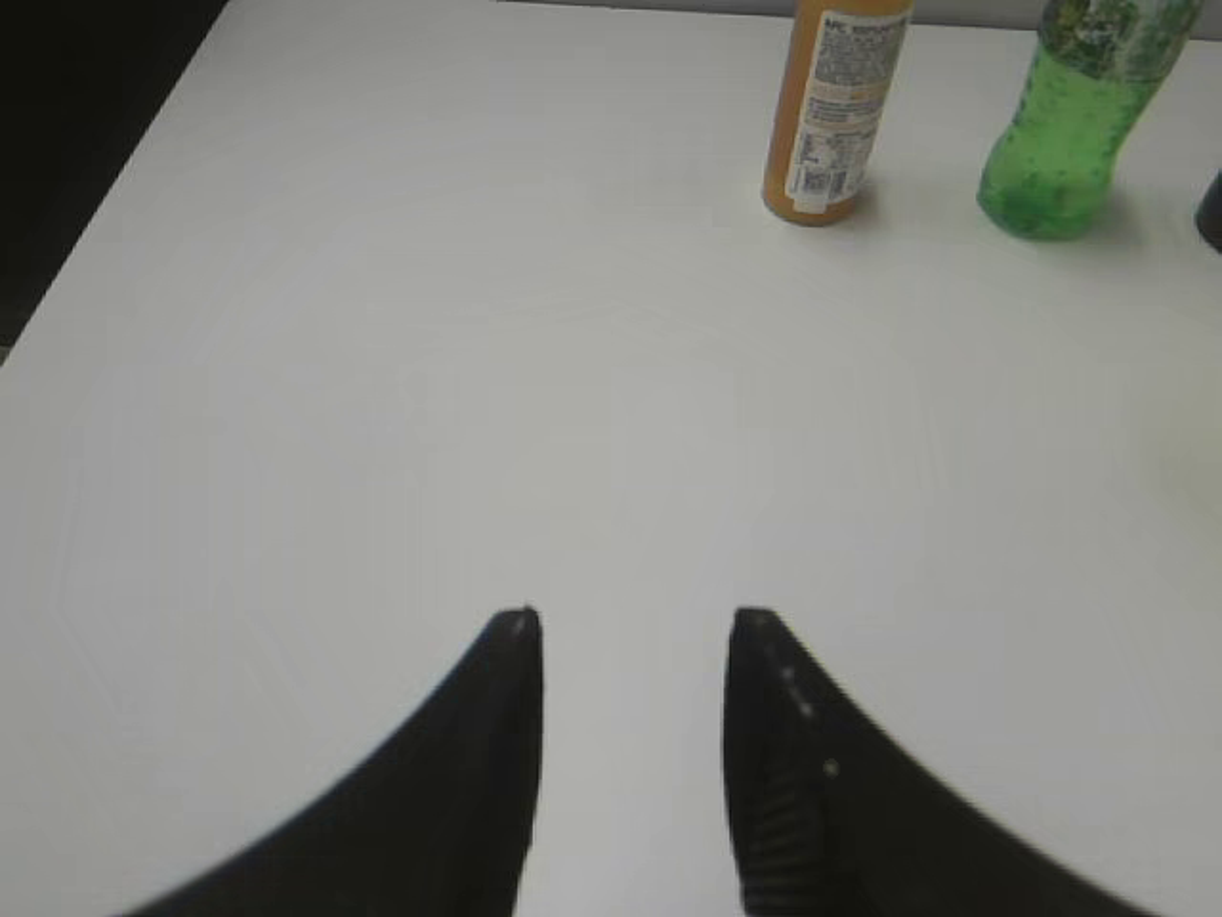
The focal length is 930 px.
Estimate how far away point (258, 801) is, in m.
0.306
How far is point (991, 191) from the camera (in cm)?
49.2
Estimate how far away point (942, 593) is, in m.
0.359
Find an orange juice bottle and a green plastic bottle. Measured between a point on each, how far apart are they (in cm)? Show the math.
Orange juice bottle: pixel (831, 111), depth: about 44.2 cm
Green plastic bottle: pixel (1072, 119), depth: about 44.0 cm
Gap across the image: about 11.1 cm
Depth gap = 44.2 - 44.0 = 0.2 cm
Straight-line distance = sqrt(gap across the image^2 + depth gap^2) = sqrt(11.1^2 + 0.2^2) = 11.1 cm
